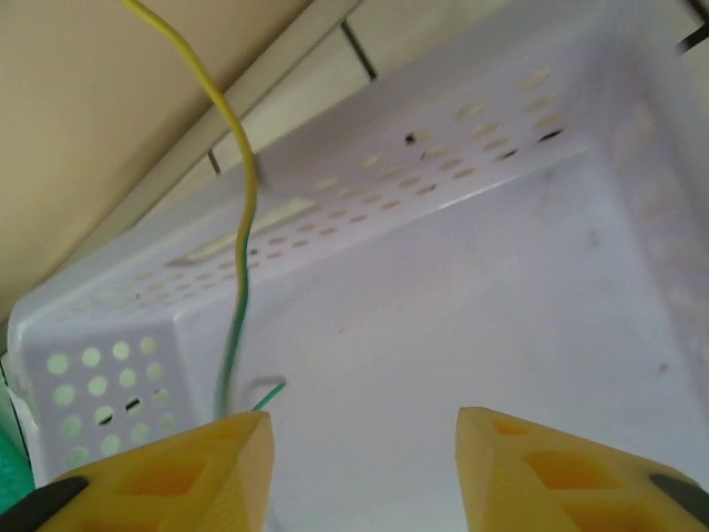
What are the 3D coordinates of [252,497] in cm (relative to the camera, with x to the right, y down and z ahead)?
(-1.9, 4.1, 7.9)

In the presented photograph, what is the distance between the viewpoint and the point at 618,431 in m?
0.15

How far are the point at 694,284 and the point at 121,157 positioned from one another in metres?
0.29

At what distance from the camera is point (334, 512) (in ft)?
0.69

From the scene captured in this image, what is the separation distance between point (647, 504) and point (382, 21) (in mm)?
195

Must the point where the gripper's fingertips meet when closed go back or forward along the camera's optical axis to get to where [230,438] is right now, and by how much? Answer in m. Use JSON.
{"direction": "back", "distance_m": 0.017}

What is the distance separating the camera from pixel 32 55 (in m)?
0.19

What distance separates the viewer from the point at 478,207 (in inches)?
6.71

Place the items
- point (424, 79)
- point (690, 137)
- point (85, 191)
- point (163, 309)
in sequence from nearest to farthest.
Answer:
point (690, 137) → point (424, 79) → point (163, 309) → point (85, 191)

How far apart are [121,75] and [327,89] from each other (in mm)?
105

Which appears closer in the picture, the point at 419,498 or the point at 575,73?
the point at 575,73

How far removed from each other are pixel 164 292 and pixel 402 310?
110mm

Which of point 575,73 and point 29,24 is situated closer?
point 575,73

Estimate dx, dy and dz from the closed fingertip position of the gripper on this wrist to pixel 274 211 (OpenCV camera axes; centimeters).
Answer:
(-2.8, -5.4, 4.8)

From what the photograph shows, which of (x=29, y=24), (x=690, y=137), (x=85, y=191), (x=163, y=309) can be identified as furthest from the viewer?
(x=85, y=191)

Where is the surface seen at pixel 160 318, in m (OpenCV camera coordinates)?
(-0.109, 0.027, 0.245)

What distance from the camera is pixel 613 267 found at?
0.15 meters

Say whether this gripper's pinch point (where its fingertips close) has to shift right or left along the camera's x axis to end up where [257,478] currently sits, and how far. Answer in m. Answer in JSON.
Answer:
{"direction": "left", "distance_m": 0.020}

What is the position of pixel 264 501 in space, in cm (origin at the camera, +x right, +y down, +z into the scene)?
(-1.8, 4.7, 8.8)

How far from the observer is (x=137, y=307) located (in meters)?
0.22

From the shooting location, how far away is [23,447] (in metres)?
0.36

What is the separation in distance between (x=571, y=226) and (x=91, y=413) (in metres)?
0.23

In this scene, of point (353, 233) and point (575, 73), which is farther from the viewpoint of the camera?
point (353, 233)

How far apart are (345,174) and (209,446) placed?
0.264ft

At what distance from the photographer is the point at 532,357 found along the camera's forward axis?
0.536 ft

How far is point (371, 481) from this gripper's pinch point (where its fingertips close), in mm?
123

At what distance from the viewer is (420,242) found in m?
0.18
